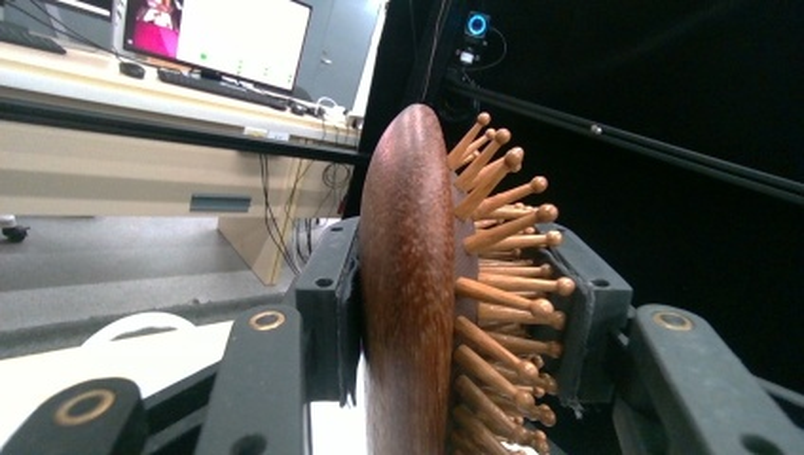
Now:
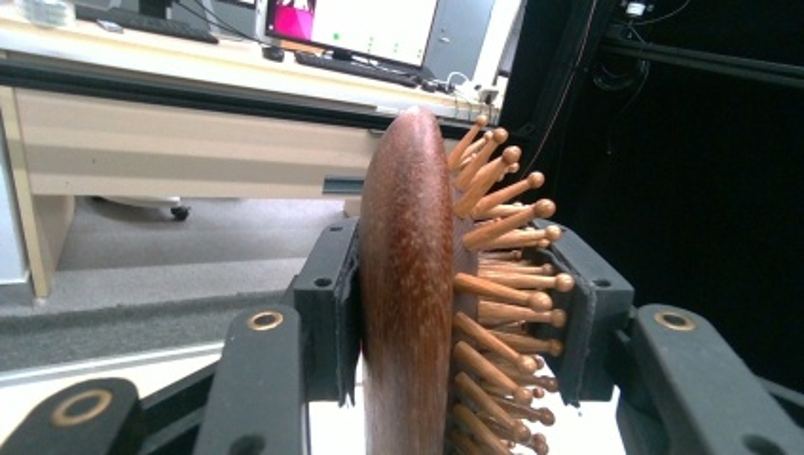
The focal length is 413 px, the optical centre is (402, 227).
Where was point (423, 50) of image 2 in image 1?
[294, 75]
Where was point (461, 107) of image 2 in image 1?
[329, 130]
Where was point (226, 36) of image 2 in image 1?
[76, 46]
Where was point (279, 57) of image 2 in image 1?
[139, 74]
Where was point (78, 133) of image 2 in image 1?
out of view
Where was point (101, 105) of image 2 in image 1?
out of view
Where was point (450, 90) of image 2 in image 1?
[319, 113]
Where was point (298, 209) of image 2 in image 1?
[166, 227]
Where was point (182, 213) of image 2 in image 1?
[19, 233]
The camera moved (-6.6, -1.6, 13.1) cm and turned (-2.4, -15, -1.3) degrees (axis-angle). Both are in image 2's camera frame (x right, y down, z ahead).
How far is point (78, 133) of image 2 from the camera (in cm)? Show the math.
In image 1: out of view, so can't triangulate
Depth by eye ≈ 103.6 cm
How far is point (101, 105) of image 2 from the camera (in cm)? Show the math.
In image 1: out of view, so can't triangulate
Depth by eye ≈ 102.1 cm
